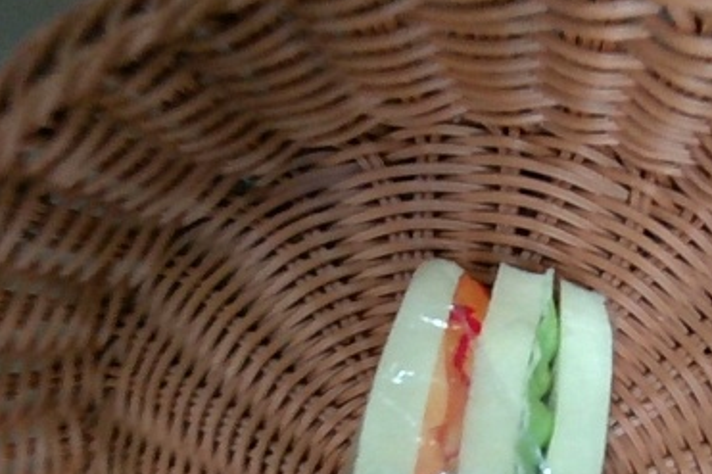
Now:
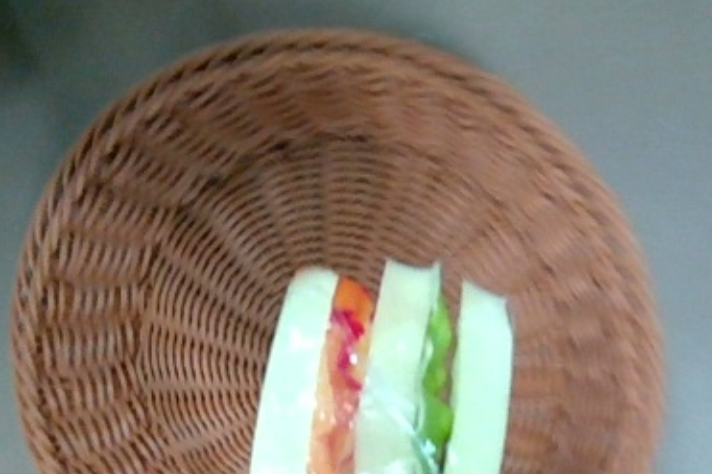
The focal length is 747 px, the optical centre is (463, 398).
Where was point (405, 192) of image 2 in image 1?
[600, 241]
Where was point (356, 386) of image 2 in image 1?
moved
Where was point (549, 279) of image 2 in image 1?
out of view
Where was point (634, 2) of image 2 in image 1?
out of view
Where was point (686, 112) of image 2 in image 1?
out of view
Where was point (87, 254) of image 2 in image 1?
out of view
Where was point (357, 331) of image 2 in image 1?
moved
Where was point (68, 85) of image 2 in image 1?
out of view
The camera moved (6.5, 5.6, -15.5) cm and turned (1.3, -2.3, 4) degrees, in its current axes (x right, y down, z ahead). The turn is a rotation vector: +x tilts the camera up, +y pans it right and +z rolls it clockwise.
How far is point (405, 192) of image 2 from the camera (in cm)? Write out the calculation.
In image 1: (600, 241)
Lens distortion: small
With the camera's turn undone = (600, 241) rotated by (-1.3, 2.3, -4) degrees = (620, 247)
Shift in x = 620 - 405 = 215 px
Pixels from centre = 620 - 463 = 157 px
Depth = (focal length * move right - pixels from centre * move ahead) / shift = (747 * 6.5 - 157 * (-15.5)) / 215 = (4855.5 - (-2433.5)) / 215 = 7289 / 215 = 33.9 cm
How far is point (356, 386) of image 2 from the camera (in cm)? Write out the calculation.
In image 1: it moved, so can't triangulate
Depth ≈ 14.1 cm
